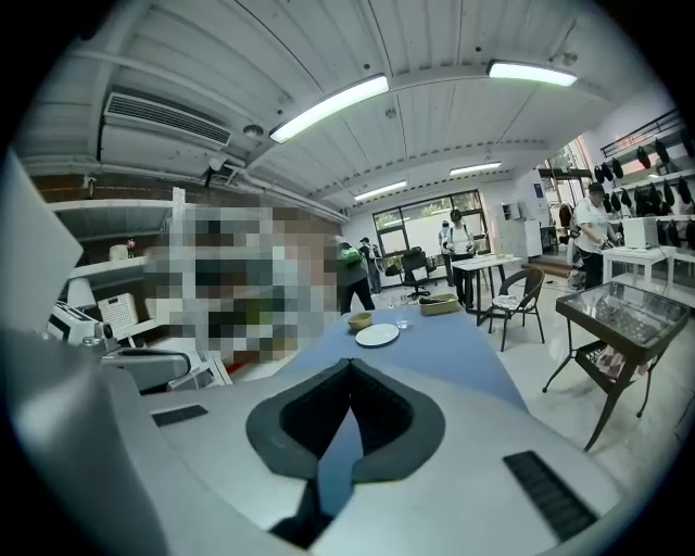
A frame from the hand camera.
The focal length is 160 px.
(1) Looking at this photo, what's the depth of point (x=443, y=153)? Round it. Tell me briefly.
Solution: Approximately 253 centimetres.
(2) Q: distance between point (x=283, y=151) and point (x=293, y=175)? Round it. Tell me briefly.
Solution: ~71 centimetres
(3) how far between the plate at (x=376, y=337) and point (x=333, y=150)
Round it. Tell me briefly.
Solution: That's roughly 286 centimetres.
